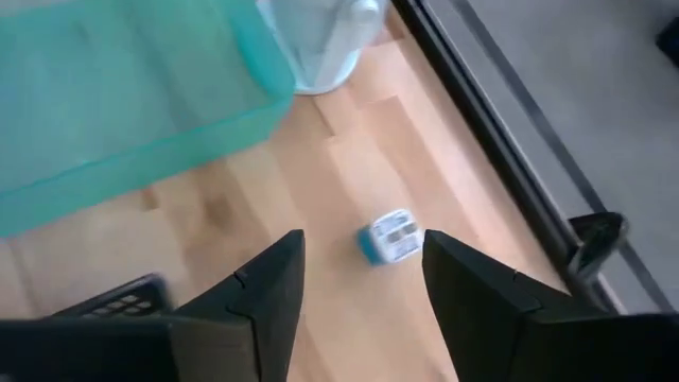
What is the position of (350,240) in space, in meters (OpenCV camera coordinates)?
(0.011, 0.041, 0.275)

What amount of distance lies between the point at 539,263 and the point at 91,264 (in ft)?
1.150

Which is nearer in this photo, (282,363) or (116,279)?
(282,363)

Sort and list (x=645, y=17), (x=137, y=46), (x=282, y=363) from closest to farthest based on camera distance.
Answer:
(x=282, y=363)
(x=137, y=46)
(x=645, y=17)

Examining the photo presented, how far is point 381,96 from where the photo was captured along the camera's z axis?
0.324m

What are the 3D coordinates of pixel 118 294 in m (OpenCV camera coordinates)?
(-0.112, 0.054, 0.176)

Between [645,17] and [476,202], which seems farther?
[645,17]

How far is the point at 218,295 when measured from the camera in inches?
2.57

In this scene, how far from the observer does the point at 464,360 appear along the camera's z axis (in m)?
0.086

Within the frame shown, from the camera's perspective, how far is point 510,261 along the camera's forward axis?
0.299 meters

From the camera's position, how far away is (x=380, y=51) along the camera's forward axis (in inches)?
13.38

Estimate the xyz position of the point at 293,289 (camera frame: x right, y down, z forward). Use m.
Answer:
(-0.011, 0.024, 0.083)

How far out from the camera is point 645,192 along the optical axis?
153.2 cm

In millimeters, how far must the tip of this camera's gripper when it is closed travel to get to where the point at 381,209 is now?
183

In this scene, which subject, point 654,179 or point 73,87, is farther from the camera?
point 654,179

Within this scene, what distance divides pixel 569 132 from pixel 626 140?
0.988 feet

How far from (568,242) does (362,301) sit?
0.645ft

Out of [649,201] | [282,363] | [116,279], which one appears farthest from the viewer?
[649,201]

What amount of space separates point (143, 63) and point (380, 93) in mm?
202

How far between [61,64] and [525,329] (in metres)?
0.332

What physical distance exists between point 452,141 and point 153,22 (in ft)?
0.925

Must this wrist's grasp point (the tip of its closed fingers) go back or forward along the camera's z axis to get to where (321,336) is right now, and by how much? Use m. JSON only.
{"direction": "forward", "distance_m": 0.137}

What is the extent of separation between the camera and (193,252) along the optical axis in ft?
0.798

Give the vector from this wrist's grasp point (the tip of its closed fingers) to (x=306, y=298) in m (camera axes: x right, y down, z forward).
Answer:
(-0.033, 0.061, 0.143)

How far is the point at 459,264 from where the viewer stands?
0.086m

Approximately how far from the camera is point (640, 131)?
1.627m

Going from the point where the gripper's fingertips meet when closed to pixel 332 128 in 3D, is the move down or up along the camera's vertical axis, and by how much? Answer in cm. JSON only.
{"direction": "up", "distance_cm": 7.1}
